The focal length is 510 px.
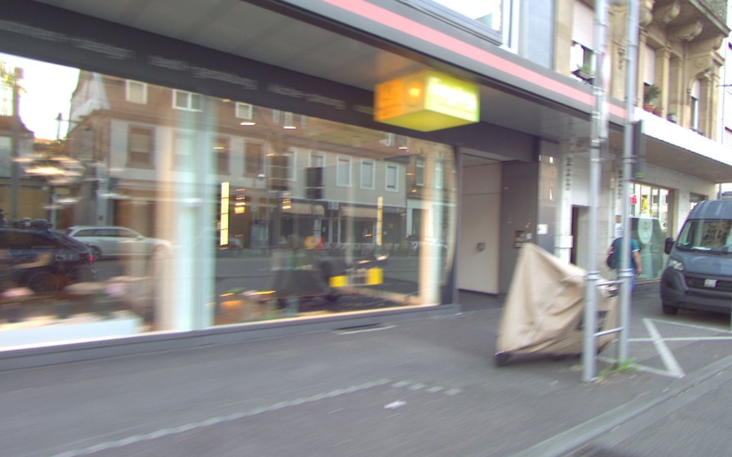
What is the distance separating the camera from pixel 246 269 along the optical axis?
31.0 ft

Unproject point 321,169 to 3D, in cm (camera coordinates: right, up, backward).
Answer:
(-122, 156, -1396)

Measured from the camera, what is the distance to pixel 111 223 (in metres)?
11.7

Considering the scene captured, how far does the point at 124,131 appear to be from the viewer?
9.18 meters

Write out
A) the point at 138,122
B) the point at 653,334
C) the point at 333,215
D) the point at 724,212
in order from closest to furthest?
the point at 653,334, the point at 138,122, the point at 724,212, the point at 333,215

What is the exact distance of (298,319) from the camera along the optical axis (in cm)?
688

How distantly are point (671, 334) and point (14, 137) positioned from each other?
12440 millimetres

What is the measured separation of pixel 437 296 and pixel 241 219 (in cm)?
524

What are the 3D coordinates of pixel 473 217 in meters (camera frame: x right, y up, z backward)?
(2.66, 0.27, -12.47)

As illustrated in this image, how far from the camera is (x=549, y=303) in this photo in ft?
18.2

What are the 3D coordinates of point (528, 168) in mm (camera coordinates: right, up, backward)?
(3475, 1228, -10811)

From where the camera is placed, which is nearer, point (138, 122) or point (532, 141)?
point (138, 122)

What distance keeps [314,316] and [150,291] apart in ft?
7.51

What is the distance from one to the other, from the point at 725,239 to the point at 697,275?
2052mm

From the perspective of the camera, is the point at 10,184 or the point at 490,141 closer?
the point at 490,141

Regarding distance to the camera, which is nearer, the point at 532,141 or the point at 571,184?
the point at 532,141

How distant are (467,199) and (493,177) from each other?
0.98m

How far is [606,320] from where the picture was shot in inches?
229

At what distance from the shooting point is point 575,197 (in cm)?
1234

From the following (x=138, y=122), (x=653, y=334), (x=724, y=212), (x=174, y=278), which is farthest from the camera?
(x=724, y=212)

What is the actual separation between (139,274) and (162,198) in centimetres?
105

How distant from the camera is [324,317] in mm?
7216

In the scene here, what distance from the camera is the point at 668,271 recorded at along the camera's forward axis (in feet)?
33.0
